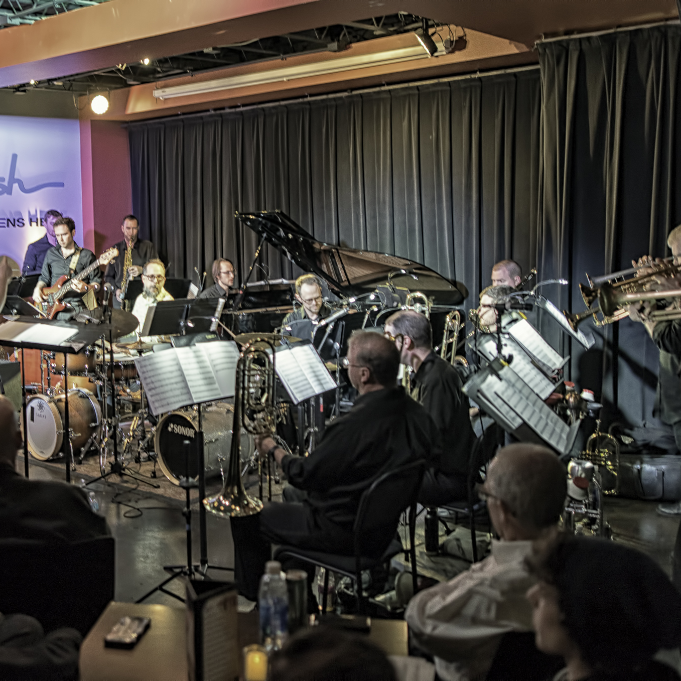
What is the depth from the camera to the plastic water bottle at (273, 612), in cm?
219.5
